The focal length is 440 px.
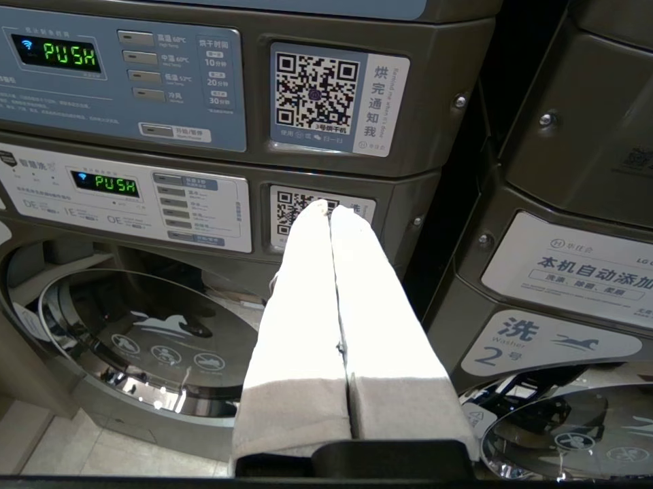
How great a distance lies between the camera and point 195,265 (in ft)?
1.673

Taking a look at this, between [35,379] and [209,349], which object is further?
[35,379]

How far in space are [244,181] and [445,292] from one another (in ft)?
0.888

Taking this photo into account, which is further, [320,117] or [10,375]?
[10,375]

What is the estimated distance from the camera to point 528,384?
0.594 m

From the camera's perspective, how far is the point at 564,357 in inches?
20.69

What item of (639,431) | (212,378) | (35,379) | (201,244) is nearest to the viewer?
(201,244)

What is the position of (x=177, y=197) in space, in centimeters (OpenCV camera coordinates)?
(-14.5, -4.6, 42.6)

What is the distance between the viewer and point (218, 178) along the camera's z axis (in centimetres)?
40.2

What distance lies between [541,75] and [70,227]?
1.589 feet

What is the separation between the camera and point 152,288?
1.981ft

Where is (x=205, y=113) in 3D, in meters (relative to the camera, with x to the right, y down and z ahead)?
(-0.097, -0.105, 0.352)

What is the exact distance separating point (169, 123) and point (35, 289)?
459 mm

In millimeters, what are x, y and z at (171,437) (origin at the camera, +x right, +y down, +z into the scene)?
(-368, 459, 1029)

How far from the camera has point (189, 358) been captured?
2.378 ft

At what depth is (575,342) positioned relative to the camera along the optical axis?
50.3cm

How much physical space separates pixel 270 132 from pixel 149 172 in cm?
12.8

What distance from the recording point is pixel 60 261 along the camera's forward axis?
22.59 inches

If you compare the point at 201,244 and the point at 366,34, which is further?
the point at 201,244

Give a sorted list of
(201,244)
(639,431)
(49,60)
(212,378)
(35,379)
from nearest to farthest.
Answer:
(49,60), (201,244), (639,431), (212,378), (35,379)

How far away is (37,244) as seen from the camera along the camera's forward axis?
21.01 inches

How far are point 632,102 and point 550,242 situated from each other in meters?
0.138

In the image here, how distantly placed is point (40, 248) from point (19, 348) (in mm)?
419
